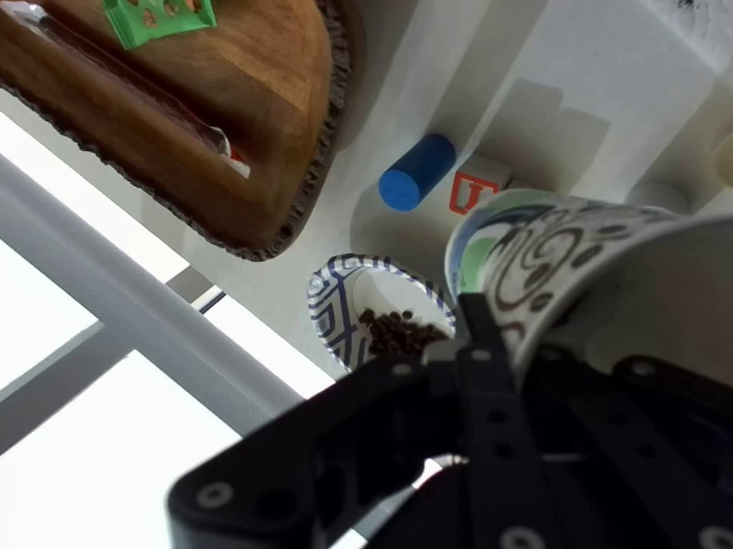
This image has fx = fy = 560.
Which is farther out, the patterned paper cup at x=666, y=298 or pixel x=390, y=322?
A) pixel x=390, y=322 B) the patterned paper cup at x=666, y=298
A) pixel x=390, y=322
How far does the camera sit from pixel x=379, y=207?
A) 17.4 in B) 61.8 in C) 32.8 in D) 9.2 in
A) 17.4 in
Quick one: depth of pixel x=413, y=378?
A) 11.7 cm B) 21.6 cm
A) 11.7 cm
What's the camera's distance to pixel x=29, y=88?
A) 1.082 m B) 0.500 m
B) 0.500 m
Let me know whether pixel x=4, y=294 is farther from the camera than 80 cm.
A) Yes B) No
B) No
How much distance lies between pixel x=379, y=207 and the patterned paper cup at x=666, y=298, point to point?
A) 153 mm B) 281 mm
B) 281 mm
